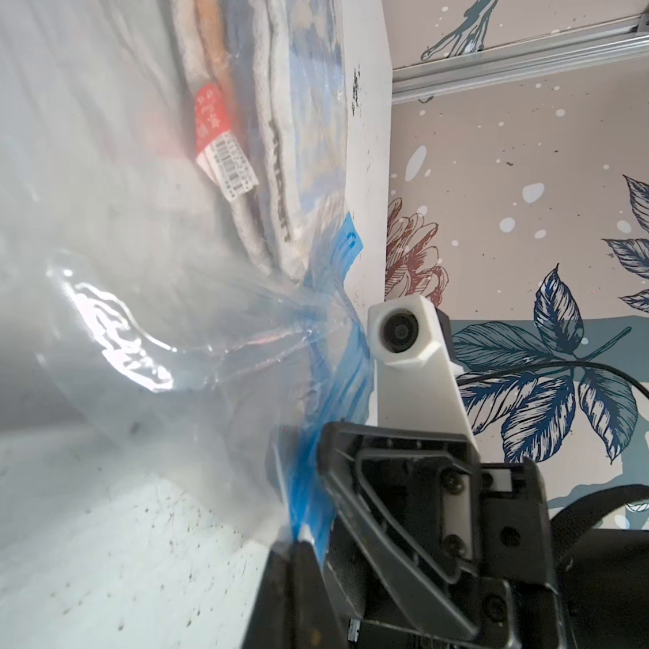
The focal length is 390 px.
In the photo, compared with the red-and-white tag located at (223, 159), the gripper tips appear lower.
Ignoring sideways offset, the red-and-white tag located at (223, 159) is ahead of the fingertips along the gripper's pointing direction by 92 mm.
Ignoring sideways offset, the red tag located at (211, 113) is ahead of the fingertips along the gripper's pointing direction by 92 mm.
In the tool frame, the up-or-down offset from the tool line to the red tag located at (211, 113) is 92 mm up.
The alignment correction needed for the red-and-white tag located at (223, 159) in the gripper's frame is 24 mm left and 78 mm up.
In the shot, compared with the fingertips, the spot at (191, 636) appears lower.
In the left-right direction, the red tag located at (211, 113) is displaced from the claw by 27 mm left.
